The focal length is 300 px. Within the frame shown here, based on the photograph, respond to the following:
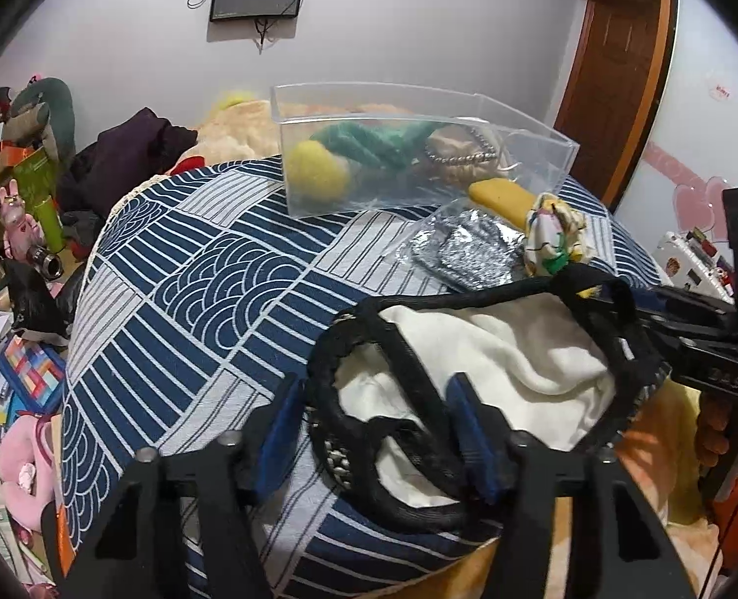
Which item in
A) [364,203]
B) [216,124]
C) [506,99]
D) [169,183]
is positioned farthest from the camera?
[506,99]

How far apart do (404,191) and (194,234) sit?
154mm

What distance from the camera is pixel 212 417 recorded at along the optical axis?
0.359ft

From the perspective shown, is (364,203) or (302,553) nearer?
(302,553)

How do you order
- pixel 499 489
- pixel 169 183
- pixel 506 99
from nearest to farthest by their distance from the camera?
pixel 499 489
pixel 169 183
pixel 506 99

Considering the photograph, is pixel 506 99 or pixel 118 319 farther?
pixel 506 99

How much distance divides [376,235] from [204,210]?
13.7cm

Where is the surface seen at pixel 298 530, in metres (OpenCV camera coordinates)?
(-0.025, 0.080, 0.081)

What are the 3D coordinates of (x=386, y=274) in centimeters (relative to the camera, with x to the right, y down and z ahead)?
(1.0, -1.4, 17.1)

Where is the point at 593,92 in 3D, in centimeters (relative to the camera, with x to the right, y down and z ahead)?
(153.2, -144.3, 128.0)

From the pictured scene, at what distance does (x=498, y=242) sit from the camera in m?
0.162

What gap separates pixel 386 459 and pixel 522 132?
232 millimetres

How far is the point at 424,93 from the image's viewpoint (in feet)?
0.936

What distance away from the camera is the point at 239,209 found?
0.206m

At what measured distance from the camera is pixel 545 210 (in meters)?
0.128

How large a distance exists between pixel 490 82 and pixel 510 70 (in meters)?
0.198

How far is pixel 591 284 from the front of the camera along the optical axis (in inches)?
3.63

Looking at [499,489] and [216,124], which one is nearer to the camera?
[499,489]

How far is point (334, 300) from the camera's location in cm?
15.7

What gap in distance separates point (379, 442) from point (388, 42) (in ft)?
5.621

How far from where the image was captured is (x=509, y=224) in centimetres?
17.1

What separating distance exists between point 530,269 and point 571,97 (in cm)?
241.1

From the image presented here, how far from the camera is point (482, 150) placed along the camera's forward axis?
192mm
